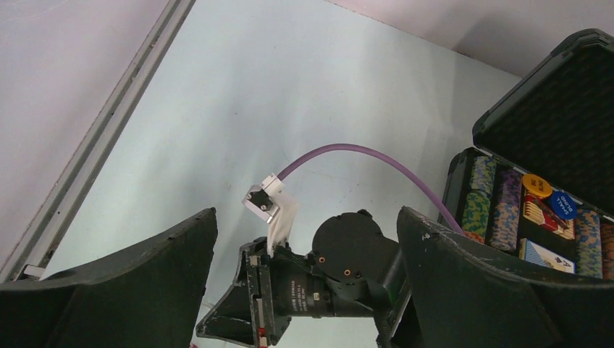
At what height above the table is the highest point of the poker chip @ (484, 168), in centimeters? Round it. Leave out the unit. 7
